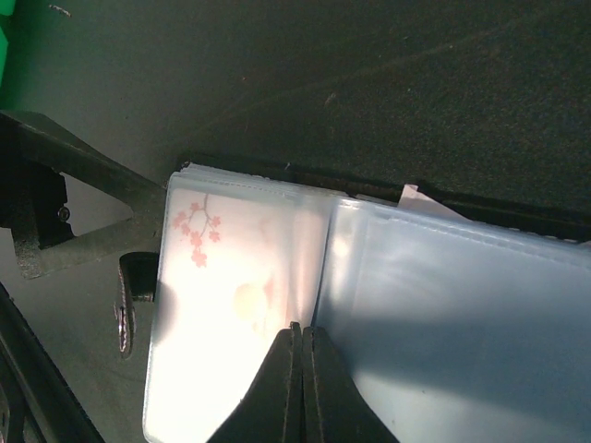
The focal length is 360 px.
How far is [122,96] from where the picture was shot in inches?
6.86

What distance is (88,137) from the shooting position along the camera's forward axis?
0.199m

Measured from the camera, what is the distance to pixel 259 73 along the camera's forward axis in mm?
116

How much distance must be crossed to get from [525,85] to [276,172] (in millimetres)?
66

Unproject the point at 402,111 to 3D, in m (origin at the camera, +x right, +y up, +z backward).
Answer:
(0.026, 0.027, -0.086)

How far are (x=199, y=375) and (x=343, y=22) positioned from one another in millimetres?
113

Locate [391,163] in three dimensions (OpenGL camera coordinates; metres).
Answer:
(0.024, 0.014, -0.088)

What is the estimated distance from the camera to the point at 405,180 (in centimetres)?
8.6

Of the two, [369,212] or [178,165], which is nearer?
[369,212]

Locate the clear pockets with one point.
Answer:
(462, 305)

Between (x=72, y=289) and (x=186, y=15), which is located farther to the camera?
(x=72, y=289)

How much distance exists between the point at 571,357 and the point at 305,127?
0.261 feet

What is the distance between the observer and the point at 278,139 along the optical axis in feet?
0.363

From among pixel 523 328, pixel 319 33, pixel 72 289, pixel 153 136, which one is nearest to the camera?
pixel 523 328

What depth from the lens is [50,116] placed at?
23.8cm

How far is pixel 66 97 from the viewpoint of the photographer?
22.0 centimetres

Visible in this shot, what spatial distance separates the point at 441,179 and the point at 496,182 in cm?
1.1

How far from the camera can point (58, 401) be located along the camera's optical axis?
23.2cm
